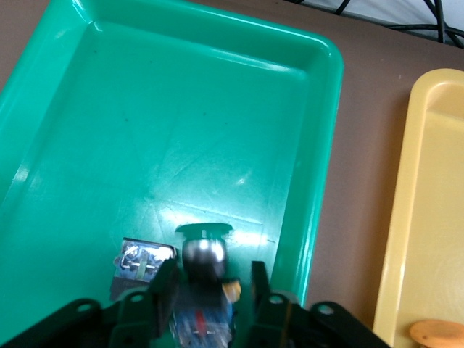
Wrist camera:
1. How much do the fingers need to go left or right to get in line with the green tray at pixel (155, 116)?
left 2.2 in
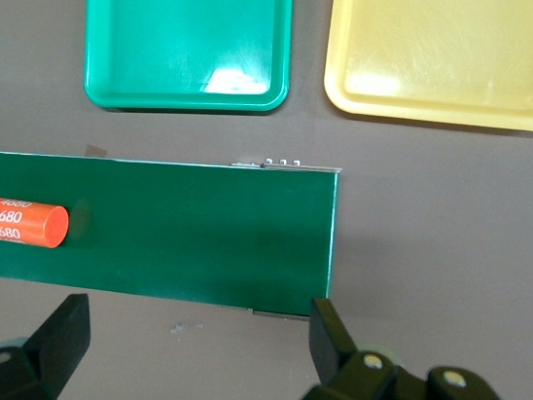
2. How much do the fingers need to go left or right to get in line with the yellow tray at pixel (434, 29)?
right 9.7 in
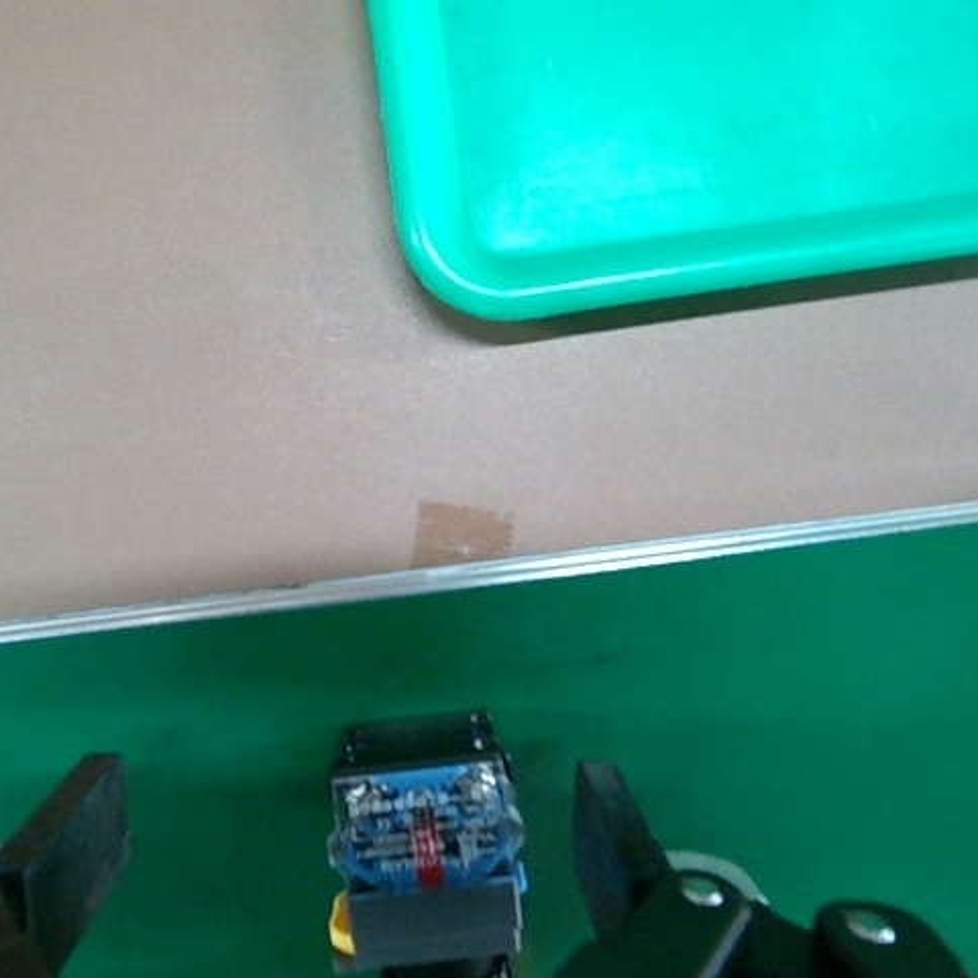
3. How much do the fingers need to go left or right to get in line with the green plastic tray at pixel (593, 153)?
right 2.6 in
